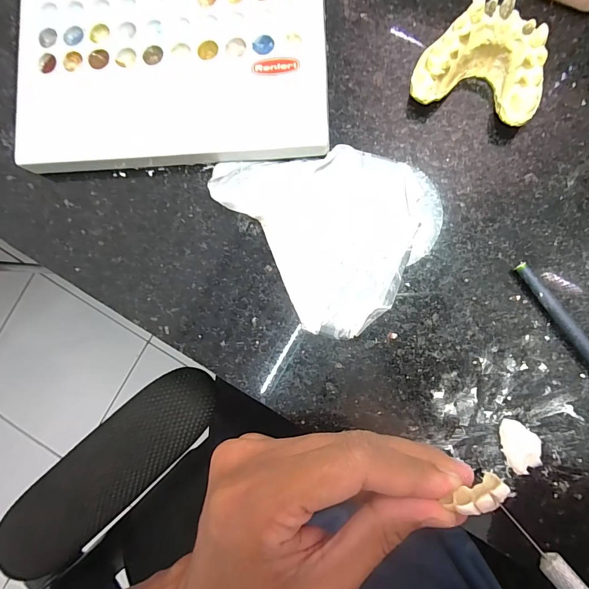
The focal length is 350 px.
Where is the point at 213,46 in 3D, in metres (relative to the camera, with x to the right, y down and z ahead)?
(-0.037, -0.119, 0.175)

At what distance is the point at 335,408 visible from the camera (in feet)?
0.529

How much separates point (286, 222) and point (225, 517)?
123 mm

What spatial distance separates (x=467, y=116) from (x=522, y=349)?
0.113m

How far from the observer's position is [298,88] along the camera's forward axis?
0.545ft

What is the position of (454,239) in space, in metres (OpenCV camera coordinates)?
(0.076, -0.026, 0.155)

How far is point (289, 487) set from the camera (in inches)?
4.51

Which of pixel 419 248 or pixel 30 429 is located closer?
pixel 419 248

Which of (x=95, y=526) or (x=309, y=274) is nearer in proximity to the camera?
(x=309, y=274)

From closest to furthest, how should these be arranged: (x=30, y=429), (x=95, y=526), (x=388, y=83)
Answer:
(x=388, y=83) → (x=95, y=526) → (x=30, y=429)

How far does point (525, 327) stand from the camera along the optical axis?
0.480ft

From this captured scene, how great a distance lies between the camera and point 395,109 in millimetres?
166

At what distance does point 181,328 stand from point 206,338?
1.3cm

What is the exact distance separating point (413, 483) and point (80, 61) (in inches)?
9.62

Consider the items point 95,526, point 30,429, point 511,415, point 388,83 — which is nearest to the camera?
point 511,415

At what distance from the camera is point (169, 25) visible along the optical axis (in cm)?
18.0

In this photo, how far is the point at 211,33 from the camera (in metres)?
0.175

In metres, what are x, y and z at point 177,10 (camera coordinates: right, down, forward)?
(-0.054, -0.137, 0.179)

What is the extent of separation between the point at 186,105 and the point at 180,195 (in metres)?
0.043

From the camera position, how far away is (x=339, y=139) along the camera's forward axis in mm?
169

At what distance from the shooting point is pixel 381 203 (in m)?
0.165

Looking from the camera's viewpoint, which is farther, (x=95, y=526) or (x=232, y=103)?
(x=95, y=526)

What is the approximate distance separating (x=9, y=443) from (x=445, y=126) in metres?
1.626
